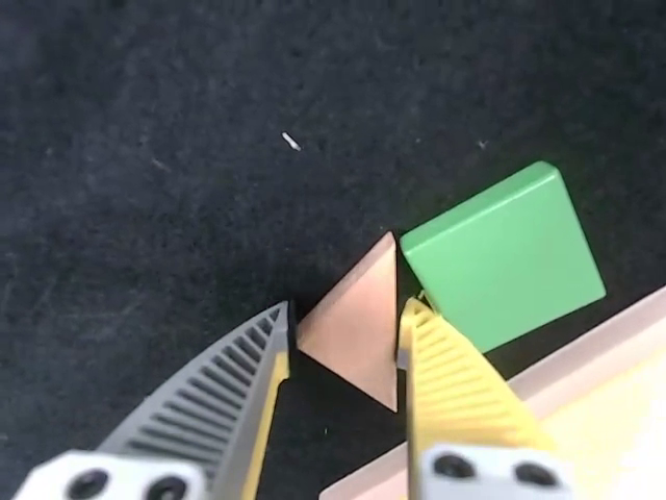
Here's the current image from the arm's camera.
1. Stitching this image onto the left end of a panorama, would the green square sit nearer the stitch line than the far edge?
yes
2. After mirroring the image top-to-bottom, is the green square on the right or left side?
right
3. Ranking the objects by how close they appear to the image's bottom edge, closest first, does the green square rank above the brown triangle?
no
